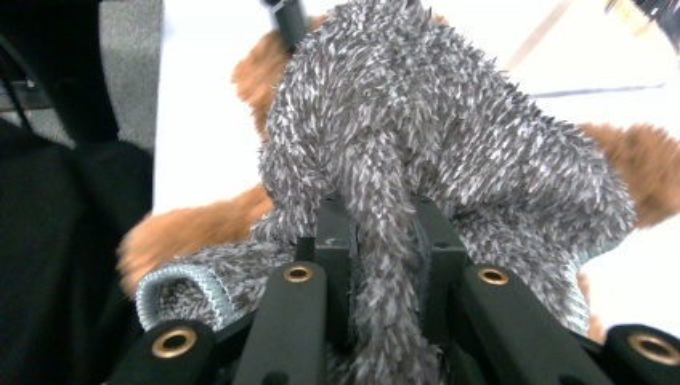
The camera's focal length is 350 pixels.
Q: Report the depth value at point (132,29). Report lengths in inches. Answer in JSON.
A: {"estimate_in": 52}
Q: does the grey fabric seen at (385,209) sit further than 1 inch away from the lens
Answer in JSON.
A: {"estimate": true}
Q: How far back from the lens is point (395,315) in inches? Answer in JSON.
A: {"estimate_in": 3}
